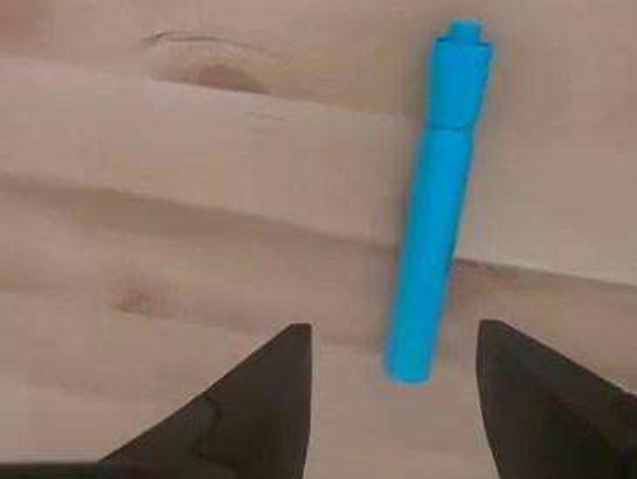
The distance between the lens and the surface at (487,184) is 18.7 centimeters.
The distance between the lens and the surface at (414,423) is 23.0 centimeters.
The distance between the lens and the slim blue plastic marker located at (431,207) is 17.7 centimeters.
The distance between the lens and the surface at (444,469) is 23.9 centimeters.
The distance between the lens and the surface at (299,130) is 18.8 centimeters.
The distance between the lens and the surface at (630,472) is 5.8 centimeters.
